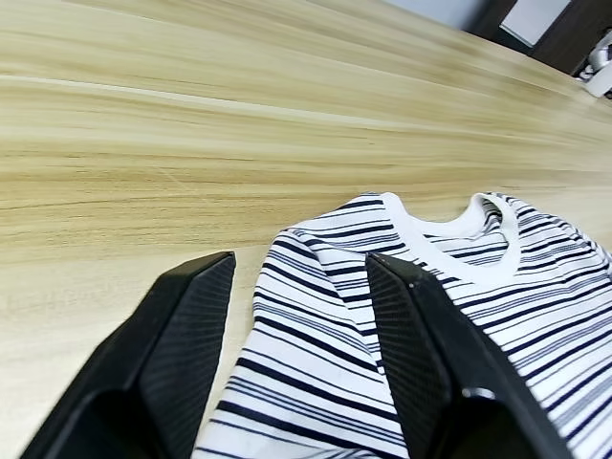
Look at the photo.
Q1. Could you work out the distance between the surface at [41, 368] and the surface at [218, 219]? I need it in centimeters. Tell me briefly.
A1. ~10.2 cm

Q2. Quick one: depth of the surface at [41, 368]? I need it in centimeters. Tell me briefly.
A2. About 10.7 cm.

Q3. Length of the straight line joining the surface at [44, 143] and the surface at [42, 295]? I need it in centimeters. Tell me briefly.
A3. Roughly 9.6 cm.

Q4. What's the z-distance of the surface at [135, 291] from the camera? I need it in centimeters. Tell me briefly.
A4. The surface at [135, 291] sits about 13.4 cm away.

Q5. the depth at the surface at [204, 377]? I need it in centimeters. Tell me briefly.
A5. About 7.4 cm.

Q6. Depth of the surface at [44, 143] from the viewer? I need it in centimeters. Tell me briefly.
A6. Depth: 16.2 cm.

